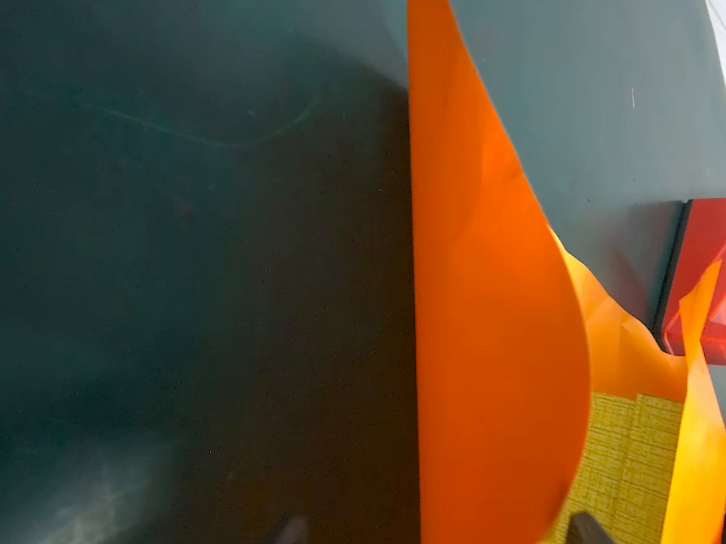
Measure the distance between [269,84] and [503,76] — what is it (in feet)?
0.40

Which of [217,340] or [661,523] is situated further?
[661,523]

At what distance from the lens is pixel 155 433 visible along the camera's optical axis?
0.395 feet

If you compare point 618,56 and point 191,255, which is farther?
point 618,56

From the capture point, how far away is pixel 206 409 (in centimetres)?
12.8

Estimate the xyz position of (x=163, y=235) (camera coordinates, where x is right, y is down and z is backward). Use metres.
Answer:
(-0.050, -0.008, -0.121)

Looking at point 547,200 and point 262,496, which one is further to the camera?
point 547,200

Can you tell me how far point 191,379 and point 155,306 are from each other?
0.02 meters

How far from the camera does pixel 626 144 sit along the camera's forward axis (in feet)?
0.98

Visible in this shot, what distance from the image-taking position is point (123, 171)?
116 mm

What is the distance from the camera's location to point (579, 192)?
0.26 metres

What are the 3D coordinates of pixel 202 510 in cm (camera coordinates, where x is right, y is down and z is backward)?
(-4.4, 6.3, -12.7)

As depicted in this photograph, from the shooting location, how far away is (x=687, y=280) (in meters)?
0.35

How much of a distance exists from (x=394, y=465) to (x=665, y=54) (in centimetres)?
39.1

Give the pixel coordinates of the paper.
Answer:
(491, 338)

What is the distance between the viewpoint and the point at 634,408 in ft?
0.66

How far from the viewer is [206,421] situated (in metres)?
0.13

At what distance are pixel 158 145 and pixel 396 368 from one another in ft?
0.34
